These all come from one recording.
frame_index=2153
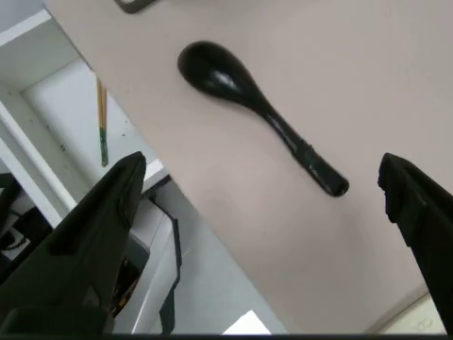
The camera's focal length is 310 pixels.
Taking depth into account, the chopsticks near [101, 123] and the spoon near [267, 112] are 485 mm apart.
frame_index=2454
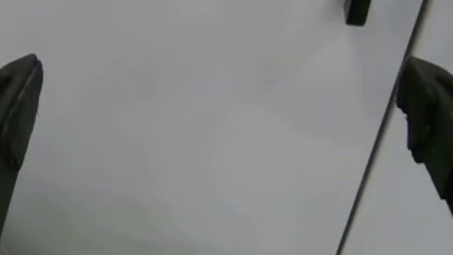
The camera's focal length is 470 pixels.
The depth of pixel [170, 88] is 361 mm.
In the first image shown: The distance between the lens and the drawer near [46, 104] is 618 mm.
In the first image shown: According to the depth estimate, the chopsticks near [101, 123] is 610 mm from the camera.
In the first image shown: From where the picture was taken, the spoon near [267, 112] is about 210 mm away.
